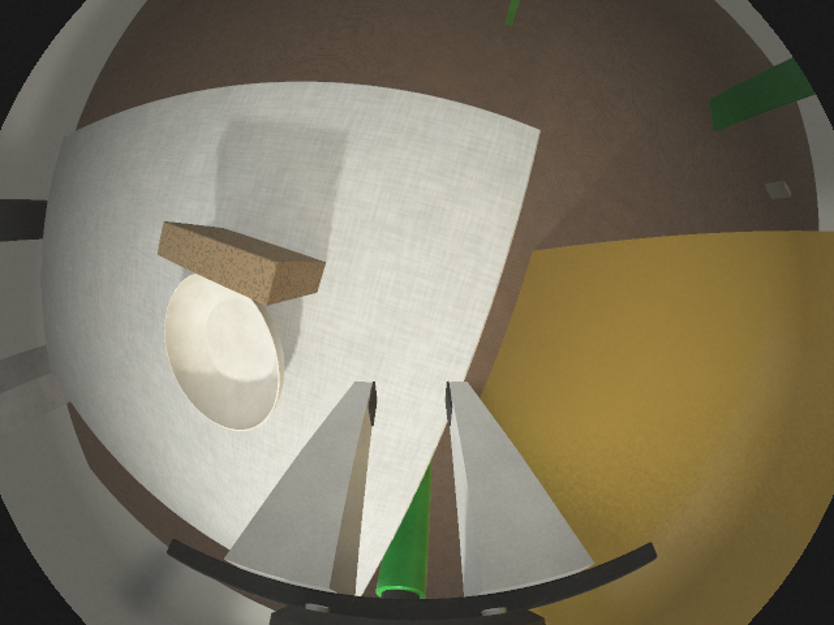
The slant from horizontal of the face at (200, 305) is 44°.
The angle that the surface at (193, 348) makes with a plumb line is 44°.
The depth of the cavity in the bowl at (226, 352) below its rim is 4.4 cm.
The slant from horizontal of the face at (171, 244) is 0°.
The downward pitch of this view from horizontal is 80°.
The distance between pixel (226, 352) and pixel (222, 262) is 15.7 cm.
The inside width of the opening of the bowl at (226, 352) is 16.6 cm.
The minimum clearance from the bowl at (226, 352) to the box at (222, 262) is 0.5 cm.
